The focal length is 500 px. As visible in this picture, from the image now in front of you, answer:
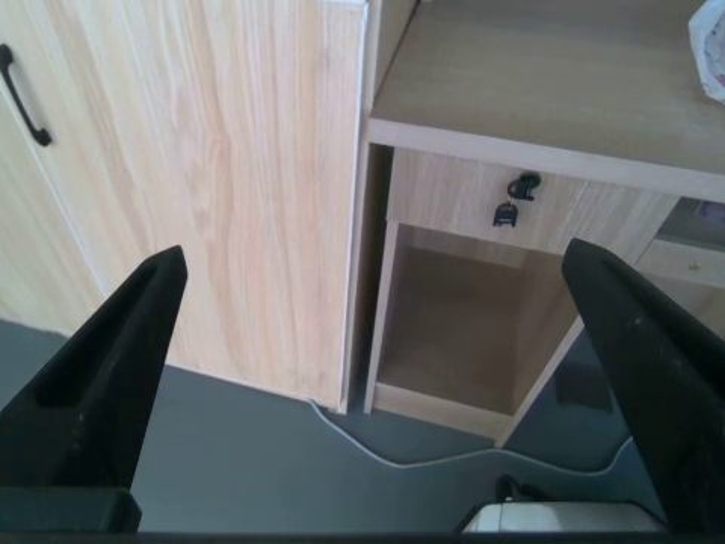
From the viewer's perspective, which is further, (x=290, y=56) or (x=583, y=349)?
(x=583, y=349)

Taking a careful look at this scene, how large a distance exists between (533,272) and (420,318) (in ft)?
0.776

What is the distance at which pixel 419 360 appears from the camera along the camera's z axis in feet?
3.171

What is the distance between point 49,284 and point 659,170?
3.025 feet

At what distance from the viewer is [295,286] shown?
70.3 cm

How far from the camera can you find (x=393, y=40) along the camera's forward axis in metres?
0.549

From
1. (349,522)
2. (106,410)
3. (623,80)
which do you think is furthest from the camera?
(349,522)

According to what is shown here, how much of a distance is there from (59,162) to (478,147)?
521 millimetres

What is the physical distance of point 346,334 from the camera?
2.508 ft

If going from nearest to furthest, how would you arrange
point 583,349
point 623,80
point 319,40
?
1. point 319,40
2. point 623,80
3. point 583,349

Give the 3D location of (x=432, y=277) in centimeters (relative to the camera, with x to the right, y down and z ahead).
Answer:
(15.0, 1.3, 109.0)

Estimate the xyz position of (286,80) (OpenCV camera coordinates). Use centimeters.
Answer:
(-7.5, -18.7, 48.2)

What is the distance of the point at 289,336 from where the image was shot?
2.607ft

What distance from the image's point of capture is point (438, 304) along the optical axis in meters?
1.049

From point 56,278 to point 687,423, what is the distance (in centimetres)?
94.1

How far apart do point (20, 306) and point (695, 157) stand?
3.623 ft

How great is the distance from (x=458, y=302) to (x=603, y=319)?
95.0cm

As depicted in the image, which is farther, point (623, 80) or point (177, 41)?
point (623, 80)

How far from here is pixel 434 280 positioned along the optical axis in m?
1.088

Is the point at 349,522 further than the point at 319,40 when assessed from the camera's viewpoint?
Yes

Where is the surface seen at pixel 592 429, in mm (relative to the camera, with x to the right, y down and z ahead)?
(464, 321, 1027)

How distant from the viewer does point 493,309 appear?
1.050 metres

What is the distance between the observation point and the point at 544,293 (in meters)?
0.873
